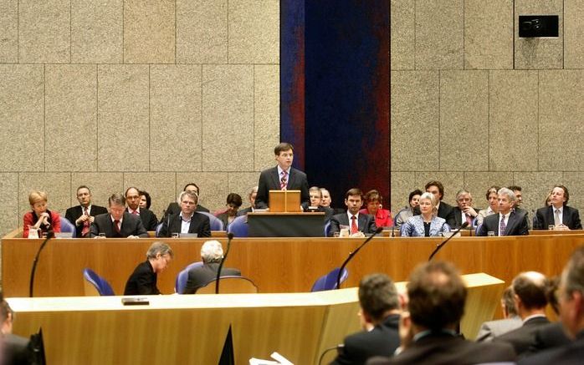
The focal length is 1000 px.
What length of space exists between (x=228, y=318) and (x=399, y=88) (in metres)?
9.38

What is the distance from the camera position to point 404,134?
50.2 ft

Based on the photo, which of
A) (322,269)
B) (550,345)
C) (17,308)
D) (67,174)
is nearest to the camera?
(550,345)

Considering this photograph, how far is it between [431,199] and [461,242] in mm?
821

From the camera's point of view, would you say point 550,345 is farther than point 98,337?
No

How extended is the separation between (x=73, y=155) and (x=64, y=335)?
8773 mm

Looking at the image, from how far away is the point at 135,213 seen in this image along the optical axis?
12766 mm

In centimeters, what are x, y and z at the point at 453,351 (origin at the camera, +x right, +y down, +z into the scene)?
(51, 53, 311)

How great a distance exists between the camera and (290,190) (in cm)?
1038

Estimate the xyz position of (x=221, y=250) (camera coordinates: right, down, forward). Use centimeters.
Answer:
(-61, 59, 859)

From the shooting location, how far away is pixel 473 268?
1012cm

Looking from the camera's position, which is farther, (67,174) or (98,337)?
(67,174)

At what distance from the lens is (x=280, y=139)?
14711 millimetres

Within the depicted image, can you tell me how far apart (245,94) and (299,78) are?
1.20 m

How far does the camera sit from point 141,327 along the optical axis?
6348 millimetres

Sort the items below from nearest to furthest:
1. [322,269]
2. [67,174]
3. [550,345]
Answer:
[550,345]
[322,269]
[67,174]

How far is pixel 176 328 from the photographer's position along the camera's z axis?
21.0 ft

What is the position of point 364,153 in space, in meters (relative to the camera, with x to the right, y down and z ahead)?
(1.02, -0.41, 14.09)

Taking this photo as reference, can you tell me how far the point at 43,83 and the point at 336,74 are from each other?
4376 mm

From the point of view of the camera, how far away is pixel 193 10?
14.9 meters

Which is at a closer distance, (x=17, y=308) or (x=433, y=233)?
(x=17, y=308)

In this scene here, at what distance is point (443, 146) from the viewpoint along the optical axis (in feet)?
50.0

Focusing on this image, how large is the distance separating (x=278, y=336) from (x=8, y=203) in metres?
8.98
